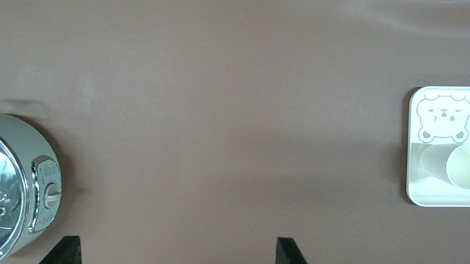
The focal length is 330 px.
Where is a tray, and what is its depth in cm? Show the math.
Position in the image: (420, 178)
Edges: (437, 86), (437, 206)
Size in the image = 206 - 86 = 120 px
True size ≈ 22.0 cm
Distance from the camera = focal length · true size / size in the image = 330 · 22.0 / 120 = 60.5 cm
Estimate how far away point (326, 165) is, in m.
0.61
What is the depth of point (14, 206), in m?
0.54
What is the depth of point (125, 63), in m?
0.60
